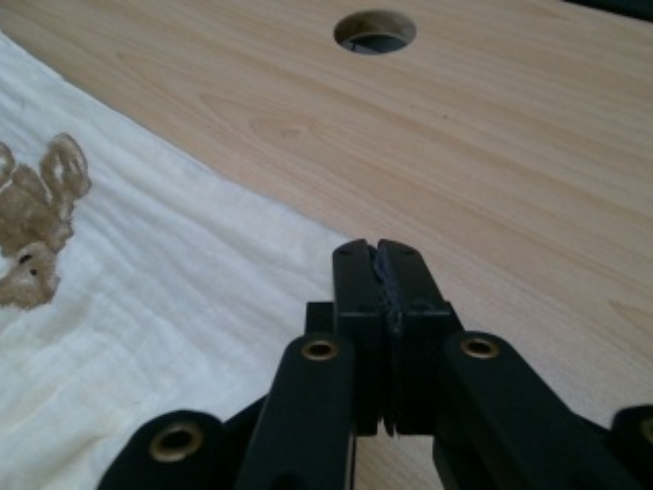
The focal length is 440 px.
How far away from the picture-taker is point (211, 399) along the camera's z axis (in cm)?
15.1

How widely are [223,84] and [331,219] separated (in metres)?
0.115

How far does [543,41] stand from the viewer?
25.6cm

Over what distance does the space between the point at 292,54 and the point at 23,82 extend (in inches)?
6.17

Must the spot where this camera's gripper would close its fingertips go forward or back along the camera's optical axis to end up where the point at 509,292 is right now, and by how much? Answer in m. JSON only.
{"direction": "forward", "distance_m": 0.055}

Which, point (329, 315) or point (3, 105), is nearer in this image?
point (329, 315)

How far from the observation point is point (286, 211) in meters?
0.196

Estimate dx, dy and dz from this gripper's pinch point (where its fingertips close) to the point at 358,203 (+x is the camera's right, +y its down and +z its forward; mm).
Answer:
(3, -27, 84)

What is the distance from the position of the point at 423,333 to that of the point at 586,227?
0.142m

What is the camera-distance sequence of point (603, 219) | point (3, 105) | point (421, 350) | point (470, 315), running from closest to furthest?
point (421, 350)
point (470, 315)
point (603, 219)
point (3, 105)

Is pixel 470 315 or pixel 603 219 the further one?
pixel 603 219

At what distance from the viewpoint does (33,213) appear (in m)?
0.206

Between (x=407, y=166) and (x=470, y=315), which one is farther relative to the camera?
(x=407, y=166)

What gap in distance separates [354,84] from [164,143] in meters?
0.105

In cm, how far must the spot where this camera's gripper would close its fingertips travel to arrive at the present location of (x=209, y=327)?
8.1

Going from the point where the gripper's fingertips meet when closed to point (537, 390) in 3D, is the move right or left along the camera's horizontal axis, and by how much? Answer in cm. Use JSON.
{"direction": "right", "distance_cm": 1.8}

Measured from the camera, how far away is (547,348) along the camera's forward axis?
6.07 inches

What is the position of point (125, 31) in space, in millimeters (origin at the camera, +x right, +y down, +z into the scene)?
(-130, -138, 287)

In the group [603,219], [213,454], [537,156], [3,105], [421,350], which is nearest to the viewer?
[213,454]

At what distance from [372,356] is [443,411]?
0.049 feet

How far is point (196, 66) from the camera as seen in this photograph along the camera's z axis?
261mm

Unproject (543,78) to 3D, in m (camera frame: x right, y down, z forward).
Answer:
(0.118, -0.090, 0.237)

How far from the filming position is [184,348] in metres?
0.163

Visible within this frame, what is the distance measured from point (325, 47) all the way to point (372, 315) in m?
0.227

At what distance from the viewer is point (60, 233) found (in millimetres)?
198

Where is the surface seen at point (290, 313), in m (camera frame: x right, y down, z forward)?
(-0.013, 0.026, 0.168)

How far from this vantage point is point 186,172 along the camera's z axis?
0.213 m
